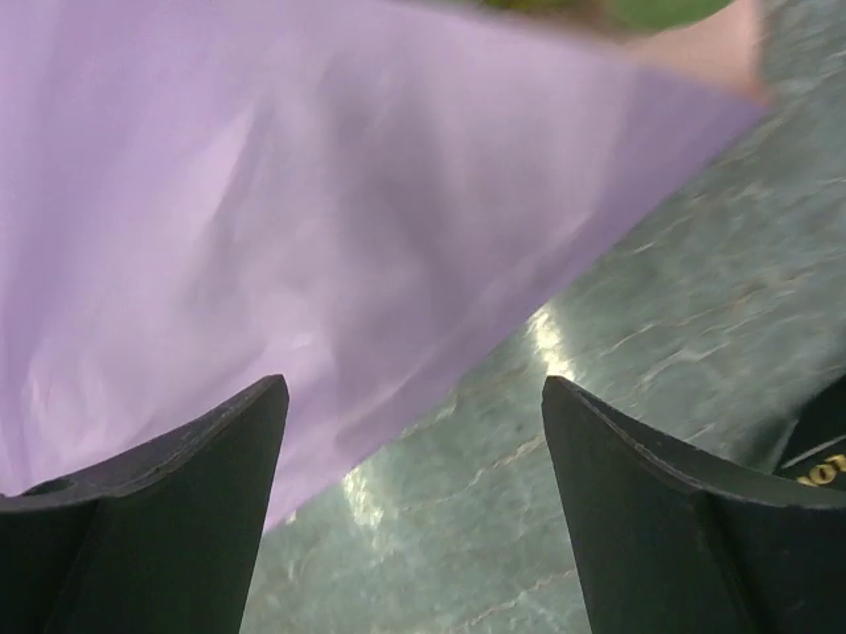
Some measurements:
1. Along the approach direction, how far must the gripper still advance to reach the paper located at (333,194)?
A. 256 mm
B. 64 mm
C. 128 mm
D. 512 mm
C
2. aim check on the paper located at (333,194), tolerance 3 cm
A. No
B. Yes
A
